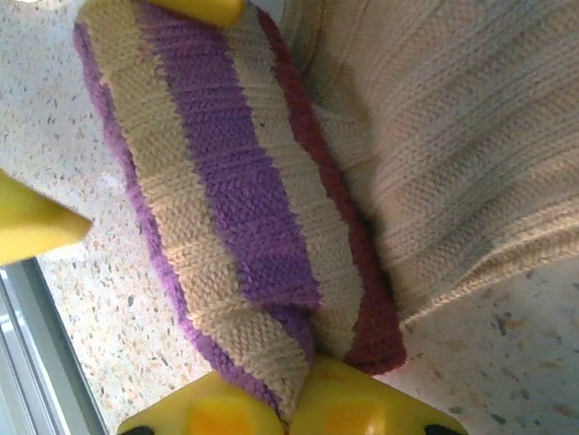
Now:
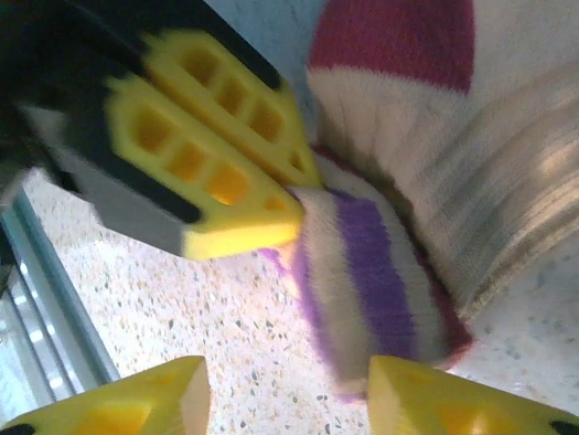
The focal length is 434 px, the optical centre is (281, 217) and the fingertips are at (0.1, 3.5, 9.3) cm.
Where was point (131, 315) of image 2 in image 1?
[87, 282]
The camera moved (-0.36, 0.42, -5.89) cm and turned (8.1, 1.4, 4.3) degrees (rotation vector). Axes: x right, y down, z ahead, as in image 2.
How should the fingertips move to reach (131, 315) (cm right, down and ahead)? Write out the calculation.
In image 1: (87, 282)
Lens distortion: small
Without the rotation = (87, 282) rotated by (-8.1, -1.4, -4.3) degrees = (75, 363)
Shift in x = 75 - 131 = -56 px
Pixels from centre = 75 - 281 = -206 px
Depth = (focal length × move right - pixels from centre × move ahead) / shift = (434 × (-0.36) - (-206) × (-5.89)) / (-56) = (-156.24 - 1213.34) / (-56) = -1369.58 / (-56) = 24.5 cm
Right of the camera = (x - centre x) × depth / focal length = (131 - 281) × 24.5 / 434 = -8.5 cm
Down from the camera = (y - centre y) × depth / focal length = (315 - 217) × 24.5 / 434 = 5.5 cm
From the fingertips = (right, down, depth) - fingertips = (-8.5, 5.5, 24.5) - (0.1, 3.5, 9.3) = (-8.6, 2.0, 15.2) cm
Would the fingertips close on that exact spot? no
